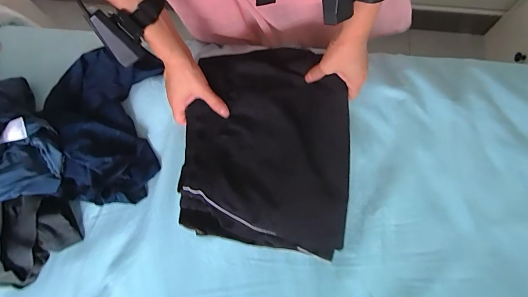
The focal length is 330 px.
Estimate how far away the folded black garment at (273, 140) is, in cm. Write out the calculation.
Opposite edges: (265, 49), (265, 246)
Physical size ≈ 30.4 cm
Apparent size = 246 - 49 = 197 px
Distance = focal length · physical size / apparent size = 330 · 30.4 / 197 = 50.9 cm
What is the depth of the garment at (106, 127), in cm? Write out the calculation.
Opposite edges: (101, 47), (101, 204)
Physical size ≈ 25.7 cm
Apparent size = 204 - 47 = 157 px
Distance = focal length · physical size / apparent size = 330 · 25.7 / 157 = 54.0 cm
